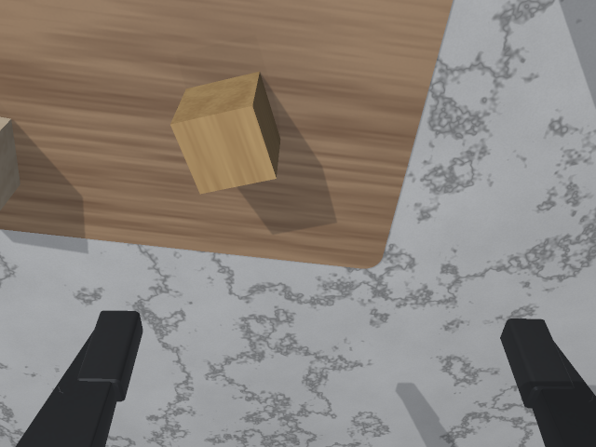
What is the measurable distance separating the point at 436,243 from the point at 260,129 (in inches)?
4.29

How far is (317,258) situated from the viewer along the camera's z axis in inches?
10.53

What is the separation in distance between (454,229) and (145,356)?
17.9cm

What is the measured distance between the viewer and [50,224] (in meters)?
0.260

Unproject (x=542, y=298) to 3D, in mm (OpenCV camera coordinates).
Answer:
(120, 37, 280)

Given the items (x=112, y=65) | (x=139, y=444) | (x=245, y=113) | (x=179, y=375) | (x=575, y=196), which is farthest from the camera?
(x=139, y=444)

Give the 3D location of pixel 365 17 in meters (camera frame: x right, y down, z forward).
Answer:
(0.024, -0.072, 0.200)

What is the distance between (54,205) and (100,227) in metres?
0.022

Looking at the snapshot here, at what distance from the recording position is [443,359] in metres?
0.309

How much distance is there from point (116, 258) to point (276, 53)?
128 millimetres

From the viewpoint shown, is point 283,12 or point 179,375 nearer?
point 283,12

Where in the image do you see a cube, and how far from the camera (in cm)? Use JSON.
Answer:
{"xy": [227, 133], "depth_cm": 19.6}

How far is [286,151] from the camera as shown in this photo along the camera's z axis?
233mm

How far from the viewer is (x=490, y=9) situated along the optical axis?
0.198 metres

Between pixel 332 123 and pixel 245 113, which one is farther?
pixel 332 123

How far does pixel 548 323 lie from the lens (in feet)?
0.952

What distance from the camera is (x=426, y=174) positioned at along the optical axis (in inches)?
9.42

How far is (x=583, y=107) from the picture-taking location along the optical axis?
0.219 meters
